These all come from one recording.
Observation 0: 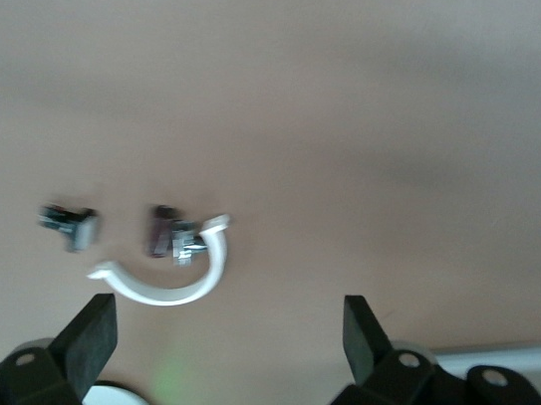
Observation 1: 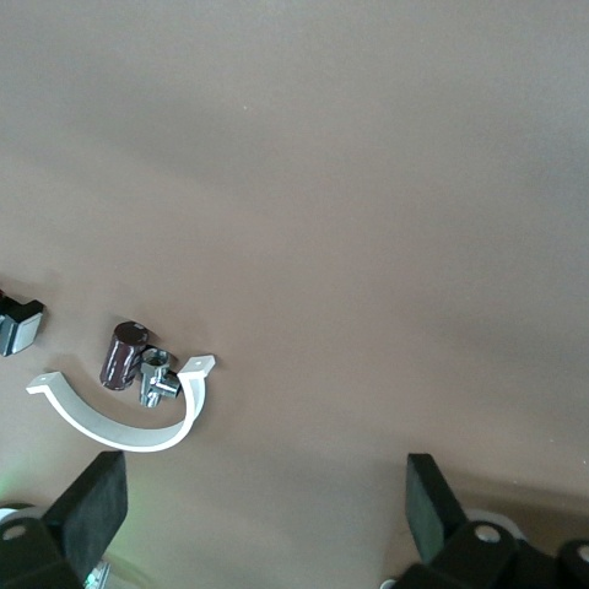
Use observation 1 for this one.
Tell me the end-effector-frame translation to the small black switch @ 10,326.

Left by 0.238 meters; up by 0.018 meters; forward by 0.248 meters

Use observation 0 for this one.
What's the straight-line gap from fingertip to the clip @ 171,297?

0.386 meters

